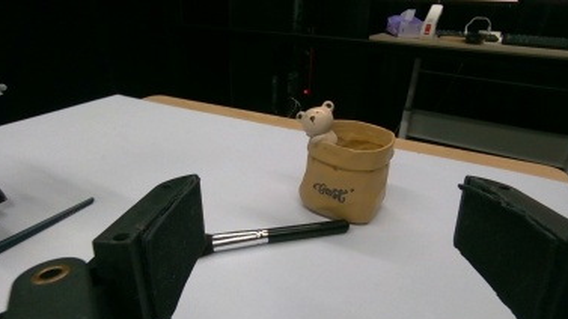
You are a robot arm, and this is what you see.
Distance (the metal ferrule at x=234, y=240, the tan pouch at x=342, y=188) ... 4.0 in.
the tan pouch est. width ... 2.8 in.
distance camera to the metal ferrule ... 10.6 in.
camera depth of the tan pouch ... 11.3 in.
